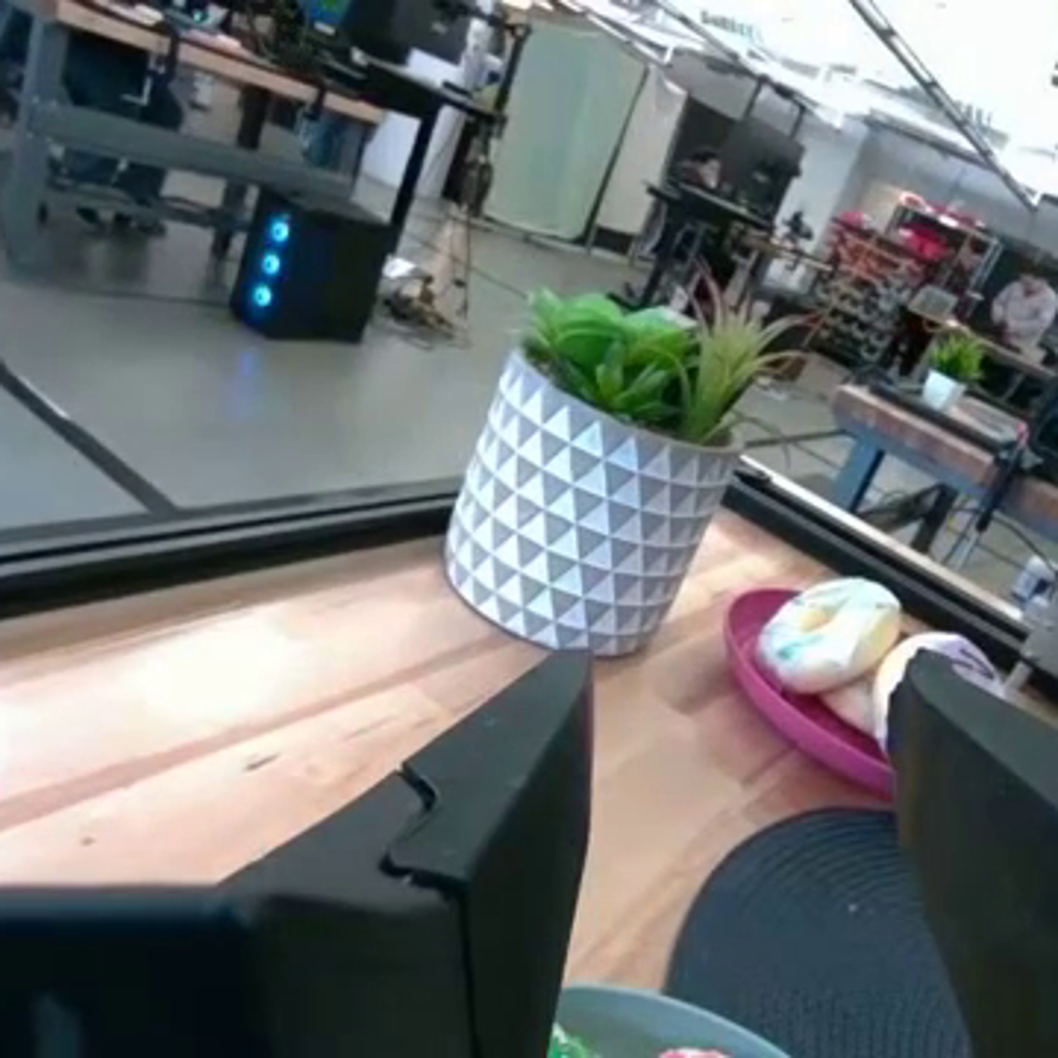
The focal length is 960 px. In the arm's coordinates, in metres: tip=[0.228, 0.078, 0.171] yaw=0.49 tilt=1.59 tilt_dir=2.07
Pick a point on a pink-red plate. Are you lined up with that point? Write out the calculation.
Pink-red plate: pixel (824, 736)
Going straight down, the gripper lands: below the picture
Offset right in the picture ≈ 0.141 m
Offset up in the picture ≈ 0.339 m
Picture right, in the arm's axes = (cos(yaw), sin(yaw)) = (cos(0.49), sin(0.49)) = (0.882, 0.471)
Picture up, in the arm's axes = (-sin(yaw), cos(yaw)) = (-0.471, 0.882)
Move = offset right * picture right + offset up * picture up = 0.141 * (0.882, 0.471) + 0.339 * (-0.471, 0.882) = (-0.035, 0.365) m
Target = tip + move = (0.228, 0.078) + (-0.035, 0.365) = (0.193, 0.443) m
Distance to move = sqrt((-0.035)^2 + 0.365^2) = 0.367 m
Lined up (within 0.02 m)? 0.367 >= 0.02, so no
